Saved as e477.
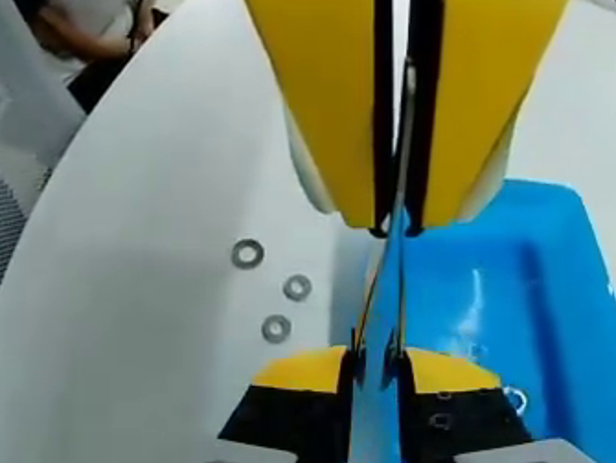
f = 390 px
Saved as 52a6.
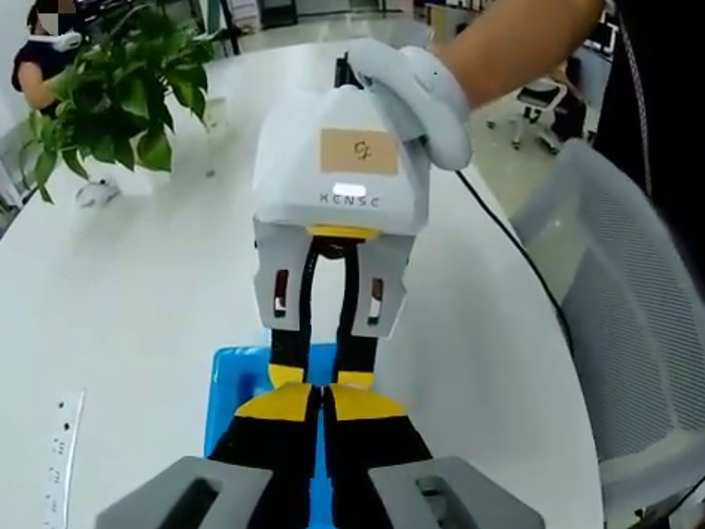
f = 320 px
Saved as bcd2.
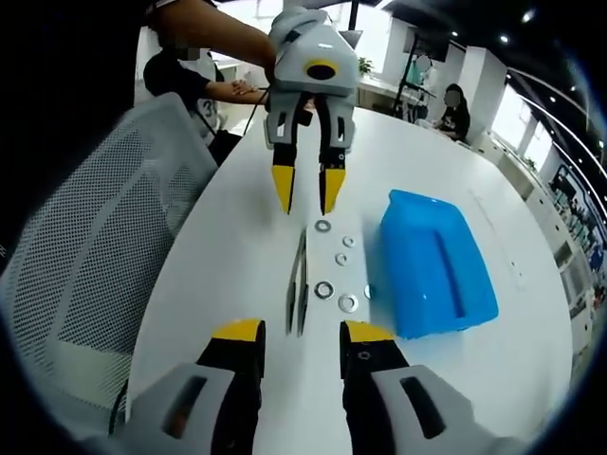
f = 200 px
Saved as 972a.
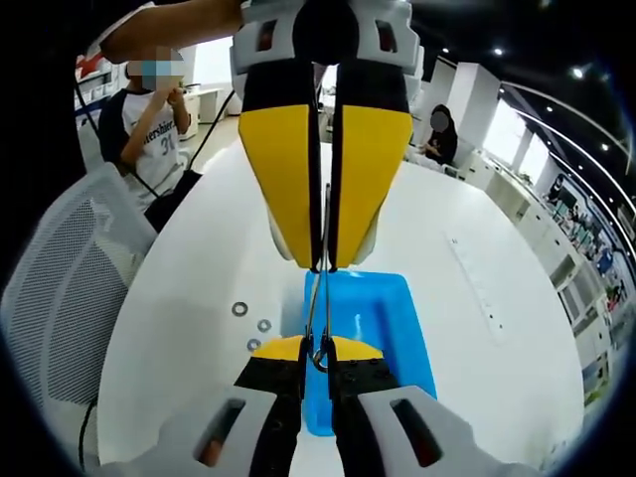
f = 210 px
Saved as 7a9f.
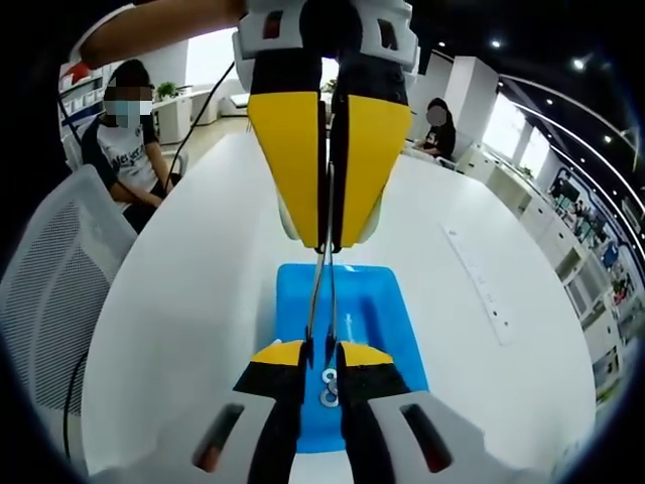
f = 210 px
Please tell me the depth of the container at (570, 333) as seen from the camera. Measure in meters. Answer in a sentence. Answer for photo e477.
The estimated depth of the container at (570, 333) from the camera is 0.181 m.

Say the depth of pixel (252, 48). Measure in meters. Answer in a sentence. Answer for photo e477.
From the look of it, pixel (252, 48) is 0.355 m from the camera.

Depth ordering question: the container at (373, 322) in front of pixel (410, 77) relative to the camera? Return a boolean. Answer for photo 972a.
false

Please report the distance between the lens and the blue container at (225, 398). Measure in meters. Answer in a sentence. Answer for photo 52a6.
The blue container at (225, 398) is at a depth of 0.248 m.

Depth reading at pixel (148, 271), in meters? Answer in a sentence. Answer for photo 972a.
The distance between the camera and pixel (148, 271) comes out to 0.226 m.

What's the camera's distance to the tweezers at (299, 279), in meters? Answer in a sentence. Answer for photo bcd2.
From where the picture was taken, the tweezers at (299, 279) are about 0.196 m away.

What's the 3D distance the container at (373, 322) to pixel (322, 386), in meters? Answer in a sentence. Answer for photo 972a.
The real-world distance between the container at (373, 322) and pixel (322, 386) is approximately 0.104 m.

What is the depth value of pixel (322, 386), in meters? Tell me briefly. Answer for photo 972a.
The camera is separated from pixel (322, 386) by 0.179 m.

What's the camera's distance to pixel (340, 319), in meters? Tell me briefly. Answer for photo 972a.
Pixel (340, 319) sits 0.243 m from the camera.

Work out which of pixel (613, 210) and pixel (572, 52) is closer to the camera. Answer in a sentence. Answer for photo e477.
Weighing pixel (613, 210) against pixel (572, 52) for camera distance, the nearer is pixel (613, 210).

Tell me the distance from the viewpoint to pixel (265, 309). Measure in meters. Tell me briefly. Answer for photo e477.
Pixel (265, 309) is at a depth of 0.211 m.

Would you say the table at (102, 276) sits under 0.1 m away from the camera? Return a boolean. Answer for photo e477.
false

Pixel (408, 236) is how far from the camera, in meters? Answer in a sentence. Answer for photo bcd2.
The estimated depth of pixel (408, 236) from the camera is 0.179 m.

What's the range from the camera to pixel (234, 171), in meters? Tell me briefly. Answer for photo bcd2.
From the lens, pixel (234, 171) is about 0.300 m away.

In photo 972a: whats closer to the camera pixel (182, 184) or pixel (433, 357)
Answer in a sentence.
Weighing pixel (182, 184) against pixel (433, 357) for camera distance, the nearer is pixel (433, 357).

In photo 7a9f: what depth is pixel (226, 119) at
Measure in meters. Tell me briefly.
Measured from the camera, pixel (226, 119) is 3.428 m away.

